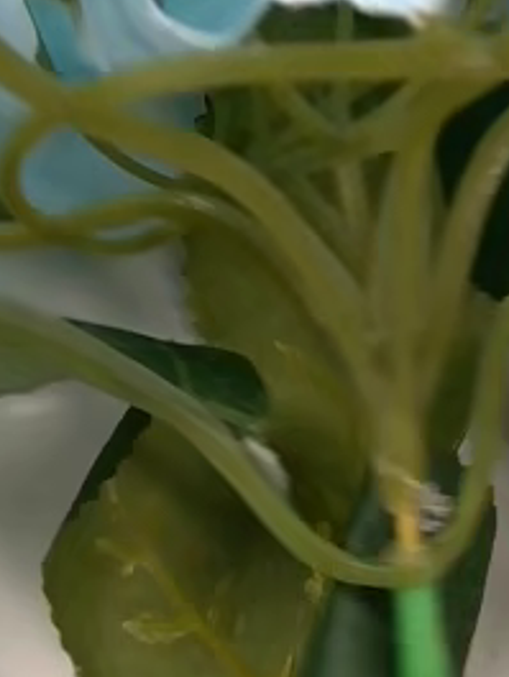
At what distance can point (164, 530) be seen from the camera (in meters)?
0.114

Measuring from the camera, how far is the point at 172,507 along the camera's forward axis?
114 millimetres

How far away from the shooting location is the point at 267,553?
4.45 inches

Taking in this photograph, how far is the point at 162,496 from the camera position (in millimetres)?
114

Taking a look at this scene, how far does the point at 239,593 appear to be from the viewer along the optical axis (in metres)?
0.113

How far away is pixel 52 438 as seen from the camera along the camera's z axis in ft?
0.437

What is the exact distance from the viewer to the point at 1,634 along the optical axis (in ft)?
0.447
